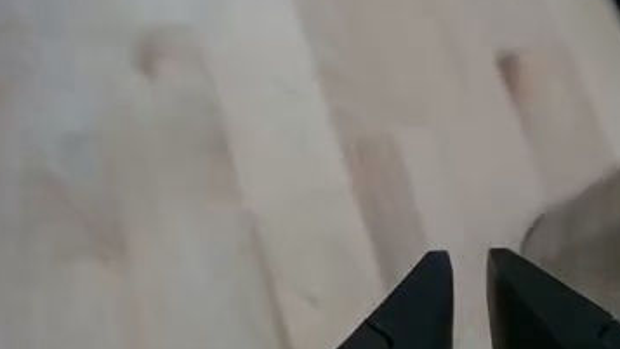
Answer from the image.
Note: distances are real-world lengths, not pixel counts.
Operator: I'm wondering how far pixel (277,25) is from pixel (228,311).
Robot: about 14.2 cm
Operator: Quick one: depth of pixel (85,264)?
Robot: about 24.0 cm
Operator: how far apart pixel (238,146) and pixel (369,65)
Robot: about 7.9 cm
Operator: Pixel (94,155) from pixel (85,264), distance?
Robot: about 4.7 cm
